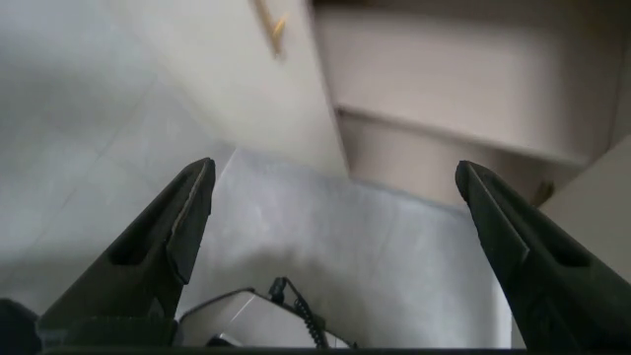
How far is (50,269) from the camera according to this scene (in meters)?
0.664

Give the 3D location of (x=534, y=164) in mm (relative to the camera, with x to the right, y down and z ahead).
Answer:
(510, -30, 747)

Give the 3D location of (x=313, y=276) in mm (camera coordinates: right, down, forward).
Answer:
(-7, 266, 864)

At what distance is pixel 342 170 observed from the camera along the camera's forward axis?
78.6 cm

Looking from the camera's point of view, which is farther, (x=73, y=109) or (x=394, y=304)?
(x=394, y=304)

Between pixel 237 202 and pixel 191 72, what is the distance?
0.475 meters

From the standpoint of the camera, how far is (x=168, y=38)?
0.541 m

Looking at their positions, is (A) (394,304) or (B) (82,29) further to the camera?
(A) (394,304)

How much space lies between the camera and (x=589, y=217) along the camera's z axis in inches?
15.93

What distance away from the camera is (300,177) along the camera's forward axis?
0.991 m

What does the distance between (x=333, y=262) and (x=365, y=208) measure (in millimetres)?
173

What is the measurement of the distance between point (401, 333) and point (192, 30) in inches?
29.98

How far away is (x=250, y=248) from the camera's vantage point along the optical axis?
937mm

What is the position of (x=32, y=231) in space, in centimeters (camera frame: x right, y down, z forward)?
(-53.8, 10.3, 60.7)

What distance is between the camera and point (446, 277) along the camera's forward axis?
789mm

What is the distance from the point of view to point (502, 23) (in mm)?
592

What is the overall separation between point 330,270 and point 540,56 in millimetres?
649

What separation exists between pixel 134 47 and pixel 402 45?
0.532m

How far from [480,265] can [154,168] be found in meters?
0.837

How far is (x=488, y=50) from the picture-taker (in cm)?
57.3

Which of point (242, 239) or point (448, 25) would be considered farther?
point (242, 239)
